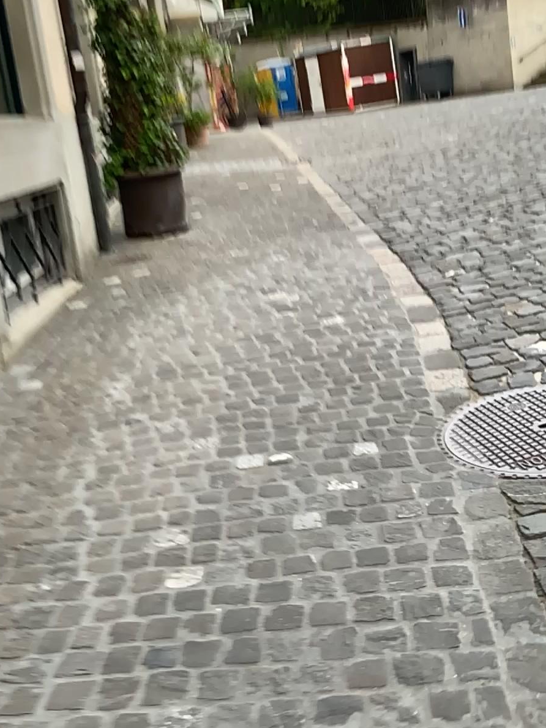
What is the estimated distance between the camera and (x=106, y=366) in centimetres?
443

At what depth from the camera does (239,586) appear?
2.58 metres

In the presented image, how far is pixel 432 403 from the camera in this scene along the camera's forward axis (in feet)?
11.9

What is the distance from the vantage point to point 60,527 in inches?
119

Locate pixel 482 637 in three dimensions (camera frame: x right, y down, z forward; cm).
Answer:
(48, 62, 226)

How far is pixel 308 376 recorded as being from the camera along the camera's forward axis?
402 centimetres

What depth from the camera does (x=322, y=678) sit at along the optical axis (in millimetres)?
2201

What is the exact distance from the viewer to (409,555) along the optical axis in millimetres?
2626

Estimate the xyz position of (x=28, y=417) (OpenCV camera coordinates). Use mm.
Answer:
(-962, 206, 3939)

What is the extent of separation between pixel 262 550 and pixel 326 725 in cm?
72

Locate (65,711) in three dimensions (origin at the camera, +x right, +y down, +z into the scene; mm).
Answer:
(-450, 750, 2229)

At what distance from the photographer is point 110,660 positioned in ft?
7.76

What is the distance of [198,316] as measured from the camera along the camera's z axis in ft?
16.4
